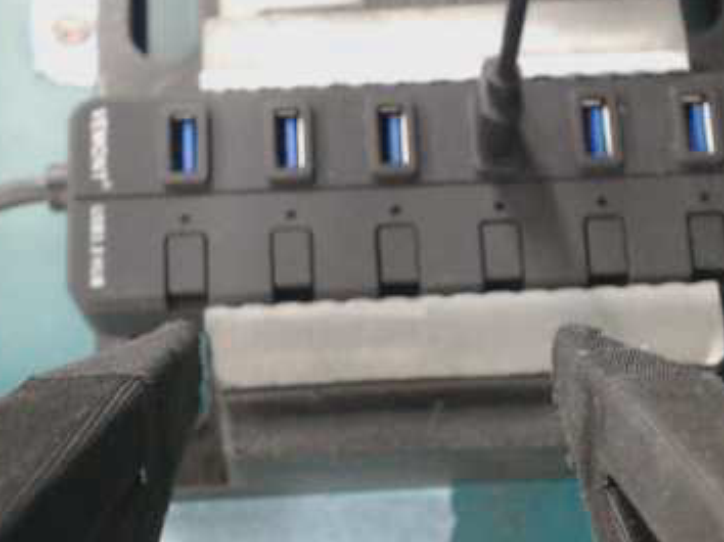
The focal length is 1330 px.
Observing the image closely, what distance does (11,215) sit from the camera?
0.325 metres

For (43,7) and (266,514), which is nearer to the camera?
(266,514)

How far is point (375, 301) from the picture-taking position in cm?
25.9

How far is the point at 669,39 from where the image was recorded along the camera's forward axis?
27.7cm

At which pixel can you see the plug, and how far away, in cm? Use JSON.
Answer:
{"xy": [500, 103], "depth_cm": 24.9}

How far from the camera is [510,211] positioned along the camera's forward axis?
0.868 feet

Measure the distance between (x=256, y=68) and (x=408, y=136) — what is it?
0.114 ft

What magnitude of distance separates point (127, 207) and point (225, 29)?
0.044 meters

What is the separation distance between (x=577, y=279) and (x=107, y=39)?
0.452ft

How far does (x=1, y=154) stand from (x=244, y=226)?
3.77 inches

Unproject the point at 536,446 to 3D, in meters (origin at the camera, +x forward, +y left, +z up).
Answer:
(0.259, -0.034, -0.034)

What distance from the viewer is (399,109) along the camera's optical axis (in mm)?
271

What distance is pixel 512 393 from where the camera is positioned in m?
0.259

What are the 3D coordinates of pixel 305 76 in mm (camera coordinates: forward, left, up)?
(275, 12, 40)

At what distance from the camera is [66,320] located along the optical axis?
1.038ft

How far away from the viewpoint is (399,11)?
280mm

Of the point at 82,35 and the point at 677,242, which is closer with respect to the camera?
the point at 677,242

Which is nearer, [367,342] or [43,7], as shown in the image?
[367,342]
